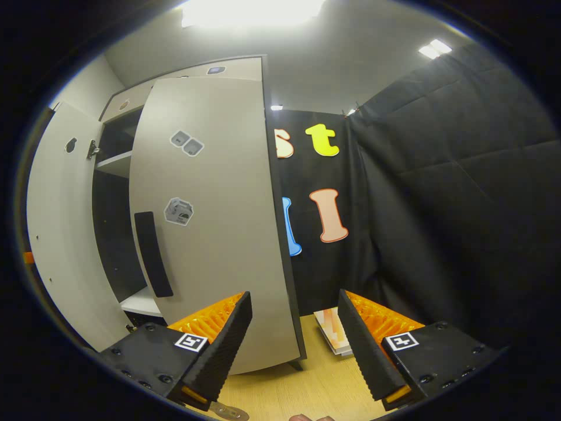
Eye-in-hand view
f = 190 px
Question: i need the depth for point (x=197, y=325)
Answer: 8.4 centimetres

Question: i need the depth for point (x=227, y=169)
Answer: 32.4 centimetres

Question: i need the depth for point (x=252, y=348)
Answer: 31.7 centimetres

